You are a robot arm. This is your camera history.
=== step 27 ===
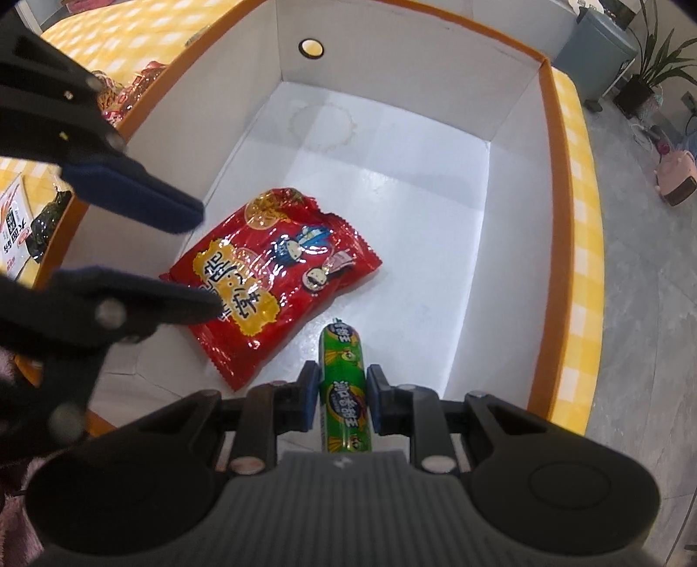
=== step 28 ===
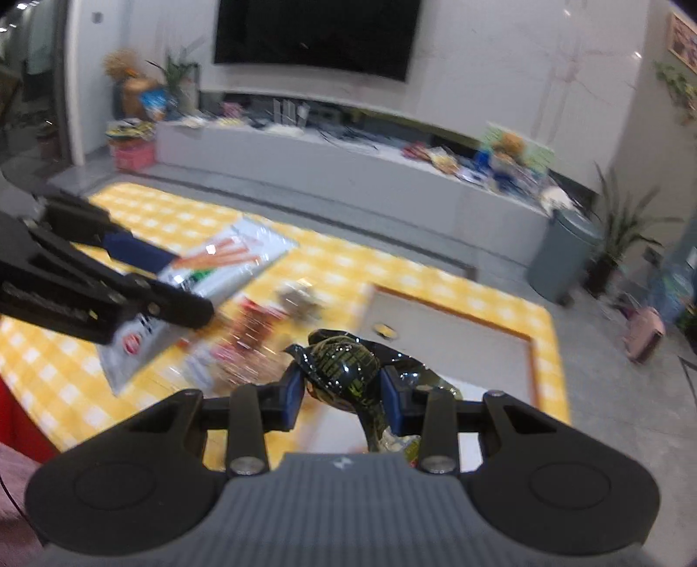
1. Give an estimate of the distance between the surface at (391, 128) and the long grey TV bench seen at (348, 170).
39.4 centimeters
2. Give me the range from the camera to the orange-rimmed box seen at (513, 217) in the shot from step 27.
18.8 centimeters
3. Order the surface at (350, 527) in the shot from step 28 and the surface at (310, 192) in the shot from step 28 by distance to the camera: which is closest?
the surface at (350, 527) in the shot from step 28
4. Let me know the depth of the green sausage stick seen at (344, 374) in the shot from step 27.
13.1 centimeters
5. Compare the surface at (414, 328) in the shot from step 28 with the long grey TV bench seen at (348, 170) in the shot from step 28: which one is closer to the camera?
the surface at (414, 328) in the shot from step 28
